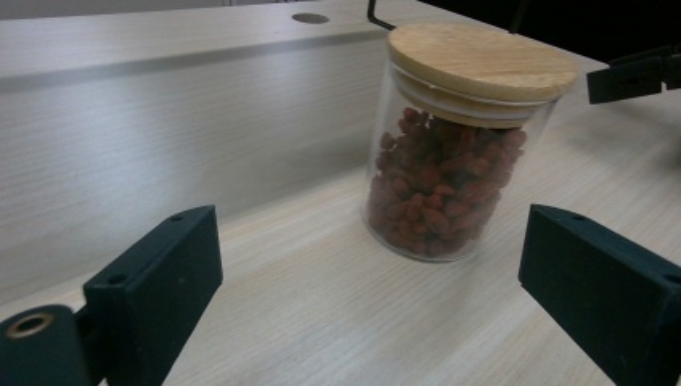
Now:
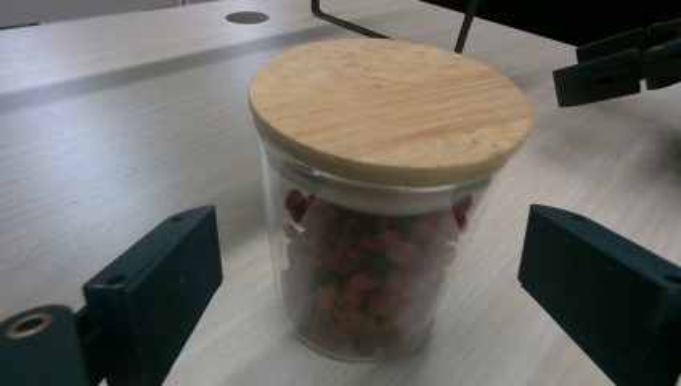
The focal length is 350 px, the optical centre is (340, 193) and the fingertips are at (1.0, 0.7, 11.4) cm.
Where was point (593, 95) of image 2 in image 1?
[620, 94]
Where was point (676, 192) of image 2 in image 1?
out of view
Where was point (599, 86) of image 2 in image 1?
[626, 85]
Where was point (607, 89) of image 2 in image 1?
[633, 88]
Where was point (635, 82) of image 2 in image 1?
[657, 84]
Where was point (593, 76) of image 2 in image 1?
[621, 76]
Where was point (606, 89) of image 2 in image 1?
[631, 88]
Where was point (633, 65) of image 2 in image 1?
[656, 69]
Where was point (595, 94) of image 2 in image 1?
[621, 92]
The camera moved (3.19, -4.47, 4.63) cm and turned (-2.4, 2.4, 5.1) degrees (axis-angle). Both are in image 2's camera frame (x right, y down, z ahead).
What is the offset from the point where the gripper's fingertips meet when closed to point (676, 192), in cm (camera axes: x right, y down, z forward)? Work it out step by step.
Match in image 1: out of view, so can't triangulate
Depth ≈ 24.7 cm
Right of the camera ≈ 24.0 cm
Down from the camera ≈ -0.1 cm
From the fingertips = (right, down, depth) - fingertips = (24.0, -0.1, 24.7) - (1.0, 0.7, 11.4) = (23.0, -0.8, 13.3) cm
If I closed now, would that point be between the fingertips? no
